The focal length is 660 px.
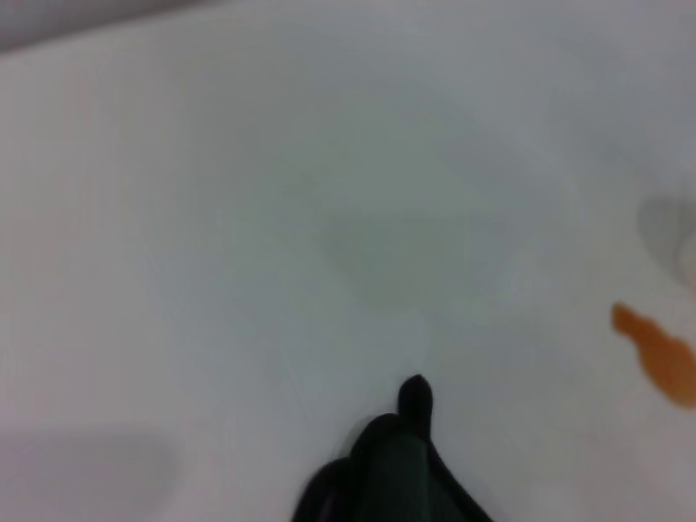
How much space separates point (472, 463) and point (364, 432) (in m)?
0.052

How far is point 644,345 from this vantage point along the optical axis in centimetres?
36.6

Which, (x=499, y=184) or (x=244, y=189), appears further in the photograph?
(x=499, y=184)

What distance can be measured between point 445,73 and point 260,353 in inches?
9.64

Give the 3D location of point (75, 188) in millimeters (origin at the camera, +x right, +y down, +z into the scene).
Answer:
(-122, -35, 308)

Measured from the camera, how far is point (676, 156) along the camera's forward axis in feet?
1.546

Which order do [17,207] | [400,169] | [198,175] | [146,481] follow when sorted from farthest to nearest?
[400,169] > [198,175] > [17,207] > [146,481]

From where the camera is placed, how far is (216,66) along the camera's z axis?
1.238 ft

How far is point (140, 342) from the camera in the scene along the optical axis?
0.918 feet

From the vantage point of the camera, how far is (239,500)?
0.850ft

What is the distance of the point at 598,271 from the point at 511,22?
217 mm

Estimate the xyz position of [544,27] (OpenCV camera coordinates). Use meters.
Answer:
(0.154, -0.179, 0.507)

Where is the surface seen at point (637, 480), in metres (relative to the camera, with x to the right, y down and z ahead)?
(0.142, 0.103, 0.319)

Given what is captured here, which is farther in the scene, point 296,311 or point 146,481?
point 296,311

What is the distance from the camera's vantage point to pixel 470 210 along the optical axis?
38.0 centimetres

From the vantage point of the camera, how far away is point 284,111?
0.376 m

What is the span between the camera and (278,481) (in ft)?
0.877

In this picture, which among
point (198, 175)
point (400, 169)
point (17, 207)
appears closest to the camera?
point (17, 207)

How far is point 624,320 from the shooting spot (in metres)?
0.372

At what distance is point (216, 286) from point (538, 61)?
12.16 inches

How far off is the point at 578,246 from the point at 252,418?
223mm
